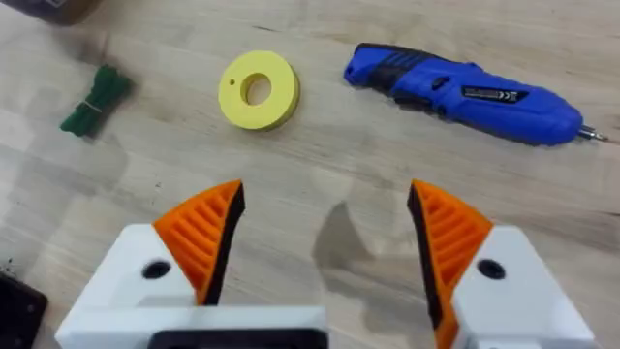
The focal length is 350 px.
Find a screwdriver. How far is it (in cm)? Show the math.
Position in the image: (513, 110)
Opposite edges: (470, 125), (486, 73)
Span in the image = sqrt((486 - 470)^2 + (125 - 73)^2) = 54 px
Physical span ≈ 4.6 cm
Distance from the camera = focal length * physical span / span in the image = 350 * 4.6 / 54 = 29.8 cm
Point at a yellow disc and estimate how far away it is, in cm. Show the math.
Position in the image: (259, 64)
Opposite edges: (259, 51), (259, 129)
Span in the image = 129 - 51 = 78 px
Physical span ≈ 8.7 cm
Distance from the camera = focal length * physical span / span in the image = 350 * 8.7 / 78 = 39.0 cm
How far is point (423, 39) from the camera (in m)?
0.364
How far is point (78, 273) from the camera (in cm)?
42.4
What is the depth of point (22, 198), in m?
0.461
